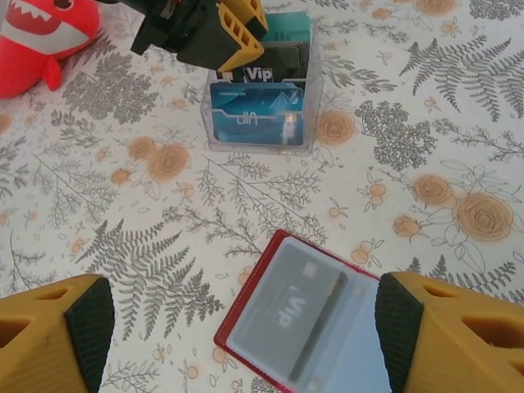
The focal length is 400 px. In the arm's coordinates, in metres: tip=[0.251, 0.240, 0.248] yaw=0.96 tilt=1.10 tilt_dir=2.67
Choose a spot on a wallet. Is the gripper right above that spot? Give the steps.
Wallet: at (262, 343)
Spot straight below the gripper: (337, 384)
Offset right in the image ≈ -0.050 m
Offset up in the image ≈ 0.028 m
Image right, in the arm's axes = (cos(yaw), sin(yaw)) = (cos(0.96), sin(0.96)) = (0.574, 0.819)
Image up, in the arm's axes = (-sin(yaw), cos(yaw)) = (-0.819, 0.574)
Move = offset right * image right + offset up * image up = -0.050 * (0.574, 0.819) + 0.028 * (-0.819, 0.574) = (-0.052, -0.025) m
Target = tip + move = (0.251, 0.240) + (-0.052, -0.025) = (0.199, 0.215) m
Length of the move = sqrt((-0.052)^2 + (-0.025)^2) = 0.058 m
Lined up (within 0.02 m)? 0.058 >= 0.02, so no
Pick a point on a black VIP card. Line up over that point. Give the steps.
Black VIP card: at (267, 71)
Spot straight below the gripper: (337, 384)
Offset right in the image ≈ -0.026 m
Offset up in the image ≈ 0.262 m
Image right, in the arm's axes = (cos(yaw), sin(yaw)) = (cos(0.96), sin(0.96)) = (0.574, 0.819)
Image up, in the arm's axes = (-sin(yaw), cos(yaw)) = (-0.819, 0.574)
Move = offset right * image right + offset up * image up = -0.026 * (0.574, 0.819) + 0.262 * (-0.819, 0.574) = (-0.230, 0.129) m
Target = tip + move = (0.251, 0.240) + (-0.230, 0.129) = (0.021, 0.369) m
Length of the move = sqrt((-0.230)^2 + 0.129^2) = 0.264 m
Lined up before the move (within 0.02 m)? 0.264 >= 0.02, so no
